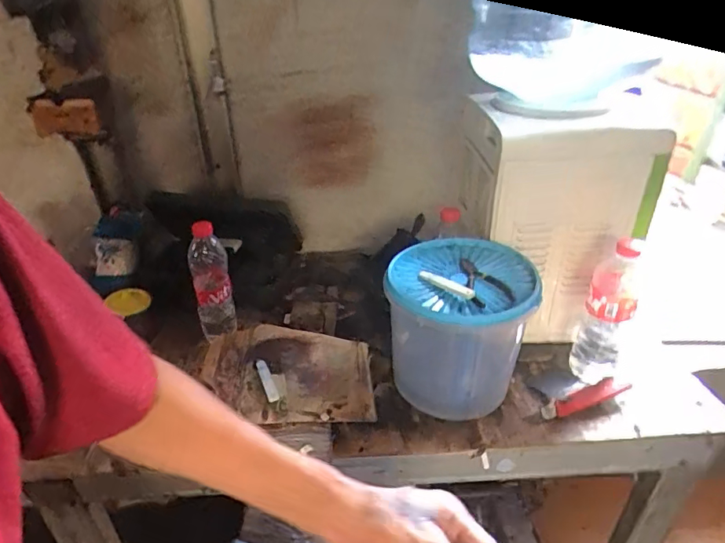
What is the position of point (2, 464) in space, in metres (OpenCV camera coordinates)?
(-0.216, 0.116, 0.277)

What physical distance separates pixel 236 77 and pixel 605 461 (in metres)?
0.924

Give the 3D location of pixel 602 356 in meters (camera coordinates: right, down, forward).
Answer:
(0.352, 0.127, 0.767)

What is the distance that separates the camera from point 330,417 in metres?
0.638

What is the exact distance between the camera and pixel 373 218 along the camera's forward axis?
1.167 m

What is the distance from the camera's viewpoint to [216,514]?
4.054ft

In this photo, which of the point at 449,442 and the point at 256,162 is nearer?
the point at 449,442

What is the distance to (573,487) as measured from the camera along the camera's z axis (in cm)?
132.6

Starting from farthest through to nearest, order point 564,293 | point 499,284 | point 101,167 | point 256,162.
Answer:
1. point 256,162
2. point 101,167
3. point 564,293
4. point 499,284

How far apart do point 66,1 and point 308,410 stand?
740 millimetres

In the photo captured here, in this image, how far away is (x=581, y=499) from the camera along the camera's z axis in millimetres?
1317

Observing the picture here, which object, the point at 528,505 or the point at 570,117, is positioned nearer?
the point at 570,117

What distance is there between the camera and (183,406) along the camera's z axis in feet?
1.302

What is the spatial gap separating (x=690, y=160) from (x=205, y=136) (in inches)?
74.55

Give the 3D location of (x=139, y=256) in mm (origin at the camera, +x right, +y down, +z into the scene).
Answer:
(-482, -31, 1021)

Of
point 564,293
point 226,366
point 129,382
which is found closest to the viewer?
point 129,382

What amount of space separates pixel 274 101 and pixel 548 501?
1213 millimetres

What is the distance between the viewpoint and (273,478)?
1.296 feet

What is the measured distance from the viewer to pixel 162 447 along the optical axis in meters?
0.393

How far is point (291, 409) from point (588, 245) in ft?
1.618

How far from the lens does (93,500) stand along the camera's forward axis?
685 millimetres

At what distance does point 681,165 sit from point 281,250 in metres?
1.792

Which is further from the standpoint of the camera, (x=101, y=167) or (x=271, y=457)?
(x=101, y=167)
